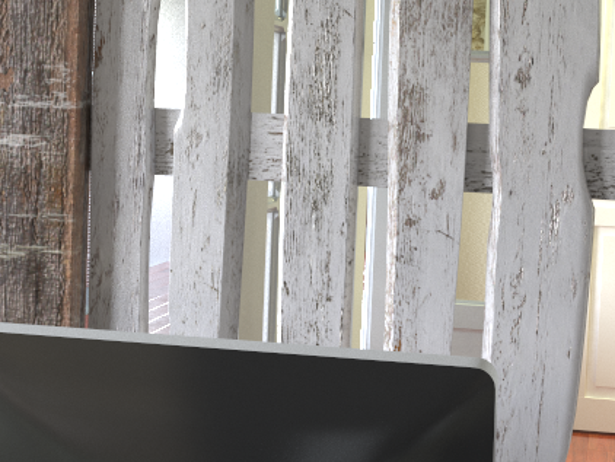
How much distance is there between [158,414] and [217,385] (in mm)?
58

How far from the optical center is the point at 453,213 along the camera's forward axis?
219cm

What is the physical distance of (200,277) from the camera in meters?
2.31

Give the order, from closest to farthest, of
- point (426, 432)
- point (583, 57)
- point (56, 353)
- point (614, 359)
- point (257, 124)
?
point (426, 432) < point (56, 353) < point (583, 57) < point (257, 124) < point (614, 359)

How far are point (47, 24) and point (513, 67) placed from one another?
815 mm

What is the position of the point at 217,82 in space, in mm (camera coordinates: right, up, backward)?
(-155, 260, -2271)

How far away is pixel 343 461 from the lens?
3.53ft

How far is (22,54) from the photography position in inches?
90.7

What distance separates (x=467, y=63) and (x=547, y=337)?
1.59 ft

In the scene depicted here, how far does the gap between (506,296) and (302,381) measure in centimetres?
116

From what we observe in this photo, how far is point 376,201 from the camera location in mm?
4496

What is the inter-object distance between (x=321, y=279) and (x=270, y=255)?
0.90 m

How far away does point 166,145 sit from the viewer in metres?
2.32

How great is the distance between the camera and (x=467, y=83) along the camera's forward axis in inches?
85.4

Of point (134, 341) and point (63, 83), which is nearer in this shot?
point (134, 341)

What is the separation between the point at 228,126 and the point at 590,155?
632mm

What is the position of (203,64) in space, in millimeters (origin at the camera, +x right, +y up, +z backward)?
(-181, 291, -2275)

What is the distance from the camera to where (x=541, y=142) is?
7.05ft

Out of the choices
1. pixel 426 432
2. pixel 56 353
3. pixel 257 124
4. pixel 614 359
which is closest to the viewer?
pixel 426 432

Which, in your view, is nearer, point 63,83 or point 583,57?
point 583,57

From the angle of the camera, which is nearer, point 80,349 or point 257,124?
point 80,349

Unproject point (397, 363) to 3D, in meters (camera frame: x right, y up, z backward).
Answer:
(0.07, -0.11, -1.06)

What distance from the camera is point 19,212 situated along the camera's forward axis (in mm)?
2333
